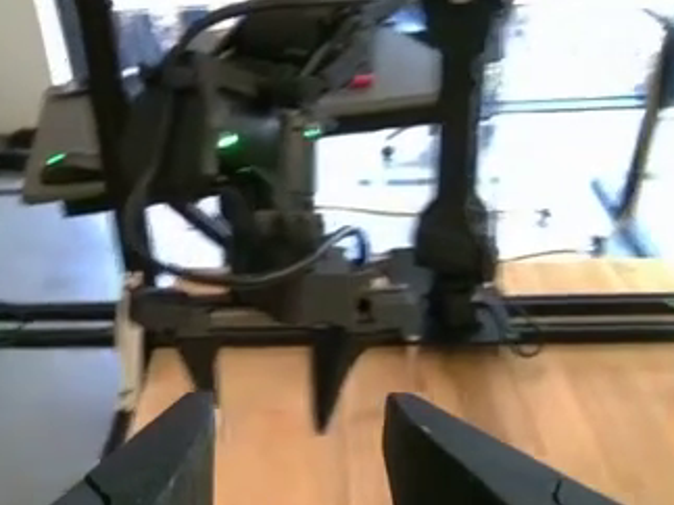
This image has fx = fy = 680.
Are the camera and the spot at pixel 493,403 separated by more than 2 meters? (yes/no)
no
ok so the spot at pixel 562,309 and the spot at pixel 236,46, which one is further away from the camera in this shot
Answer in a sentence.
Ranking the spot at pixel 562,309 and the spot at pixel 236,46 by depth, the farther comes out as the spot at pixel 562,309.
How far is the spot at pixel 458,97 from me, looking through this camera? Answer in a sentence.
Relative to the camera, the spot at pixel 458,97 sits at a depth of 0.663 meters.
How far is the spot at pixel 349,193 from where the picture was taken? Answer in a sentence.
The spot at pixel 349,193 is at a depth of 3.151 meters.
